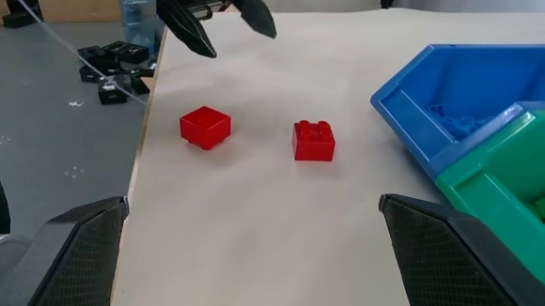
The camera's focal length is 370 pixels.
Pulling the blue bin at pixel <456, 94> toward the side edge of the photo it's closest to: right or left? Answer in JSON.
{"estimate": "right"}
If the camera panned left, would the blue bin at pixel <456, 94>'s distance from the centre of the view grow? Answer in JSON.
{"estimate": "yes"}
